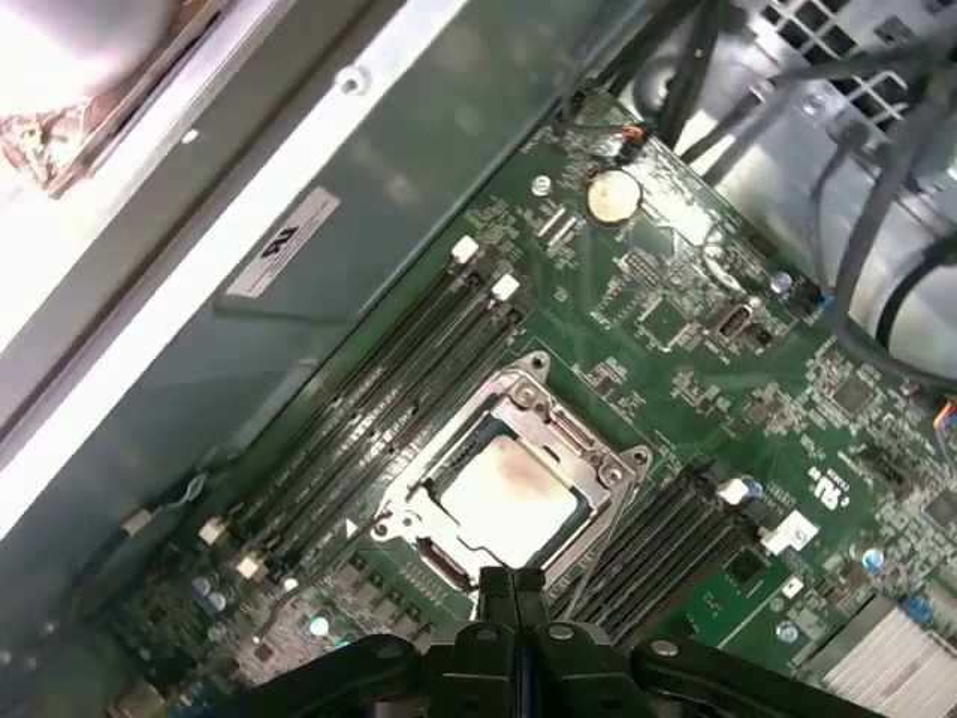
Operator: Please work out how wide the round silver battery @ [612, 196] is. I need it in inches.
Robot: 0.8 in.
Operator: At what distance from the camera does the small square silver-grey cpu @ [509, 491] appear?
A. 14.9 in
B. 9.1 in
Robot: B.
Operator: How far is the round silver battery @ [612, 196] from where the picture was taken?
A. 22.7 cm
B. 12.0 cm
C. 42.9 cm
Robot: A.
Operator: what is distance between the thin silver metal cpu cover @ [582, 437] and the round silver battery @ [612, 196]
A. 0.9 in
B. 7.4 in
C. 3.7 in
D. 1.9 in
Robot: C.
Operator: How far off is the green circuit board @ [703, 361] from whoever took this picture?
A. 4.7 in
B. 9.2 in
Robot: B.
